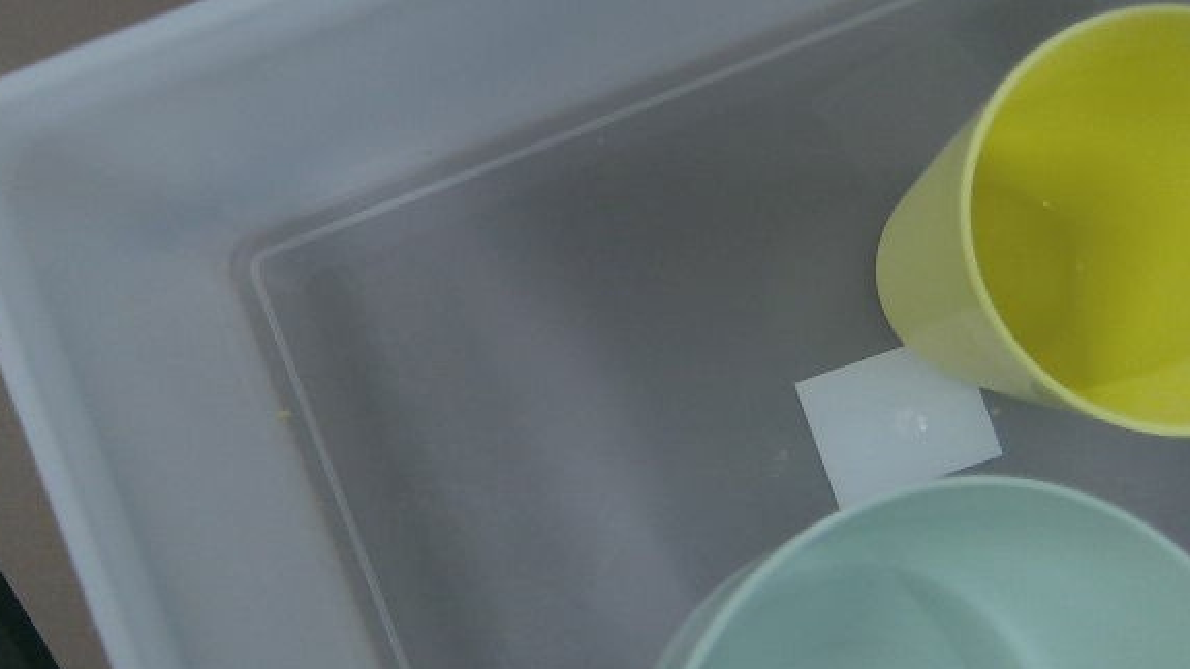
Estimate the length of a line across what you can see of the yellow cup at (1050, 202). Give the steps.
Real size ≈ 6.5 cm
Edges: (1050, 40), (1050, 401)
Apparent size = 401 - 40 = 361 px
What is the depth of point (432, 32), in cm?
19.1
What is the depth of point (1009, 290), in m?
0.250
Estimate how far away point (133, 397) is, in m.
0.182
